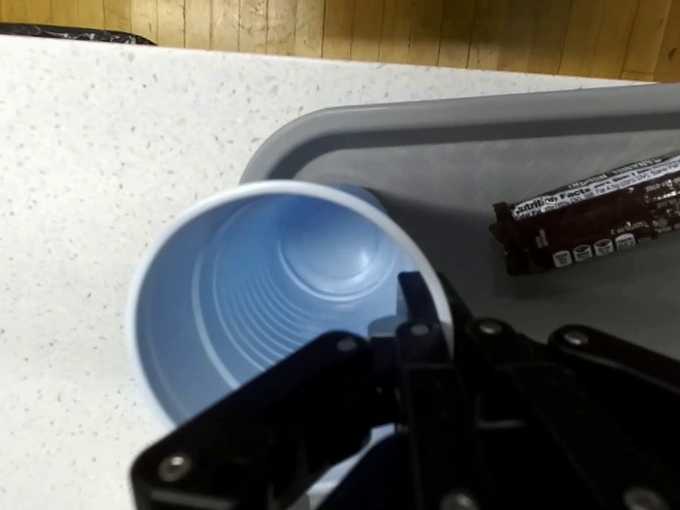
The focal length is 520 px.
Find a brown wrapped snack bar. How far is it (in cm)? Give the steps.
Position in the image: (638, 208)
Opposite edges: (632, 163), (655, 237)
Span in pixels = sqrt((655 - 632)^2 + (237 - 163)^2) = 77 px
Real span ≈ 3.4 cm
Depth = focal length * real span / span in pixels = 520 * 3.4 / 77 = 23.0 cm
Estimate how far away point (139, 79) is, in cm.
25.9
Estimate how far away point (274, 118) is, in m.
0.26
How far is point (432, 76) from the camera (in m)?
0.24
